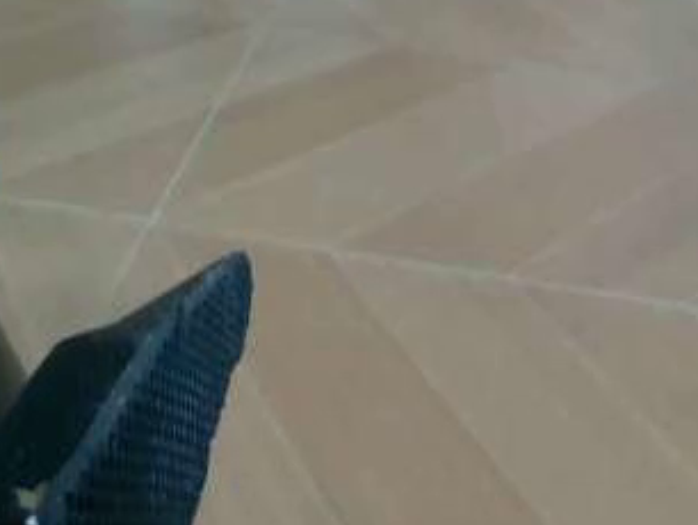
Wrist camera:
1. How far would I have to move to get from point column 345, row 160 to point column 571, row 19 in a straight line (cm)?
Close to 50.9cm.
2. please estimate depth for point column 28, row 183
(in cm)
Roughly 93.6cm from the viewpoint.
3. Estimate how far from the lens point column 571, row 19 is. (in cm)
About 122.1cm.
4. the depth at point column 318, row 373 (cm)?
Close to 73.5cm.
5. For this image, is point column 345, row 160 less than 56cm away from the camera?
No.
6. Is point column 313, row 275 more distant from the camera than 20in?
Yes.
